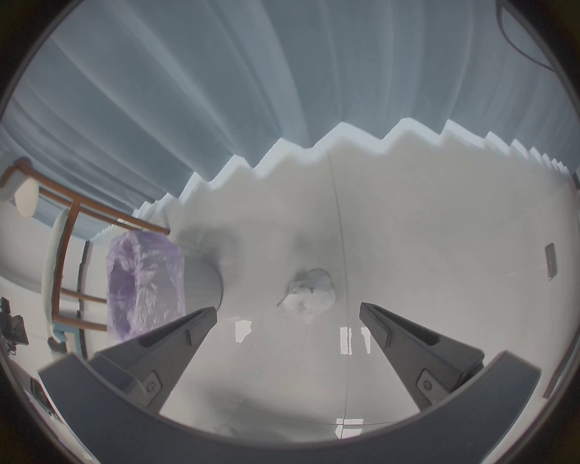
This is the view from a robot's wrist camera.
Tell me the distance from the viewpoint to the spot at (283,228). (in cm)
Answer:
About 40.9 cm.
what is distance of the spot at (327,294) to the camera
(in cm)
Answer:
I'd estimate 28.6 cm.
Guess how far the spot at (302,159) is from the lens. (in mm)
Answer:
Depth: 468 mm.
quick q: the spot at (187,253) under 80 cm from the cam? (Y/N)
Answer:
Y
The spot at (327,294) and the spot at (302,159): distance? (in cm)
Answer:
The distance is about 39.6 cm.
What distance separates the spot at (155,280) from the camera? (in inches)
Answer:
The camera is 7.8 in from the spot at (155,280).
